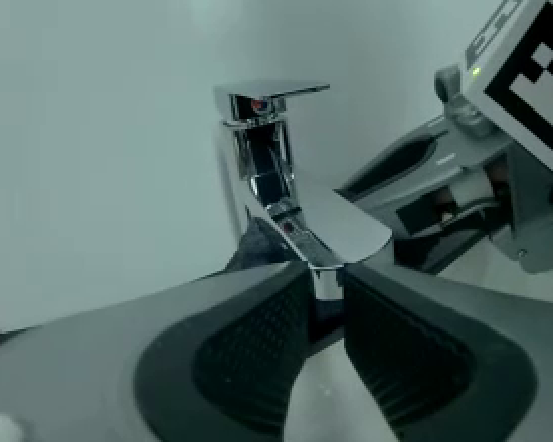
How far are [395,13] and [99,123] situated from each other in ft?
1.042

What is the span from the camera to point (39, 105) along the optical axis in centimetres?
19.0

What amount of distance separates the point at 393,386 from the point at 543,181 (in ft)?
0.386

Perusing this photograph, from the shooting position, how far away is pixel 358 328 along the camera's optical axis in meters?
0.114

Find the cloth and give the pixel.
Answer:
(258, 244)

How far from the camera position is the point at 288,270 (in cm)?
11.1

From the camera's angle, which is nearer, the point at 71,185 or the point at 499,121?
the point at 499,121

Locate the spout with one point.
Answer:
[314,222]

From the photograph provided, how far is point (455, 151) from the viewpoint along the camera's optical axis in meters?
0.143

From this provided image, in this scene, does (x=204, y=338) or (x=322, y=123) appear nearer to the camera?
(x=204, y=338)

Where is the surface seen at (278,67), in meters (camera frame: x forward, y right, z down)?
(0.248, -0.001, -0.136)

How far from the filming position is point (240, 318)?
0.279 feet

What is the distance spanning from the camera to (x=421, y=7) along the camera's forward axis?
0.272m

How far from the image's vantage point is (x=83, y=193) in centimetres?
23.1

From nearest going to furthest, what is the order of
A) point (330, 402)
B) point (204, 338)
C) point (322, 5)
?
1. point (204, 338)
2. point (322, 5)
3. point (330, 402)

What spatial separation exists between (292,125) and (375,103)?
0.104 m

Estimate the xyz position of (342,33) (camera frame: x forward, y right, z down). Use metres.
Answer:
(0.254, 0.064, -0.184)

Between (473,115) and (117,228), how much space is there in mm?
270

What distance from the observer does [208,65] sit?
225 millimetres
